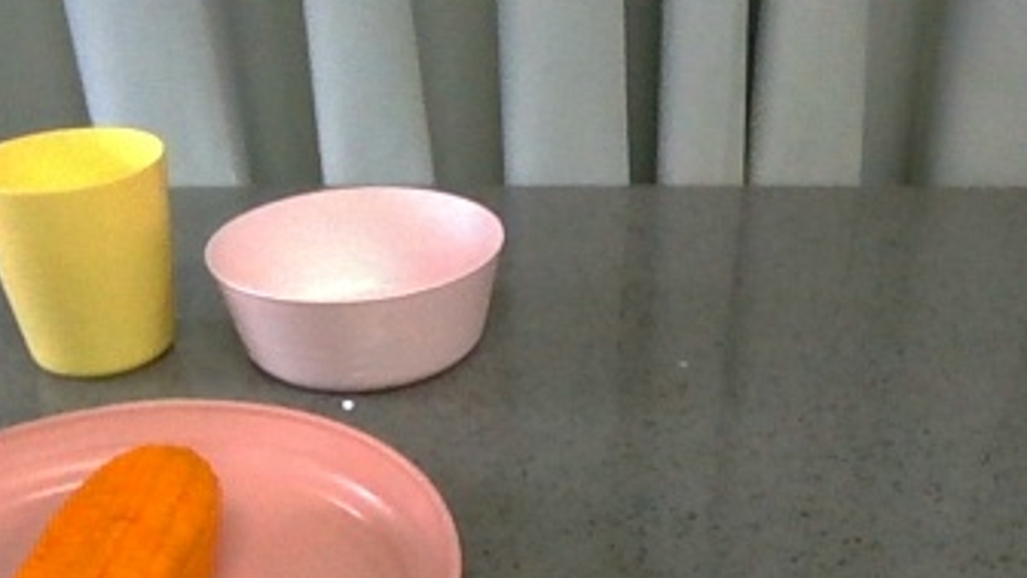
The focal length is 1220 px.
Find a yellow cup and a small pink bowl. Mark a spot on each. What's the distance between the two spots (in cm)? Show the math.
Yellow cup: pixel (71, 206), depth ≈ 44.9 cm
Small pink bowl: pixel (328, 313), depth ≈ 45.4 cm
Difference in the image plane ≈ 10.2 cm
Depth difference = 45.4 − 44.9 = 0.5 cm
Straight-line distance = √(difference in the image plane² + depth difference²) = √(10.2² + 0.5²) = 10.2 cm
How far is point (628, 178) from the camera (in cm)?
71.2
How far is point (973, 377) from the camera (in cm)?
49.1
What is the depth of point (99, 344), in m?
0.490
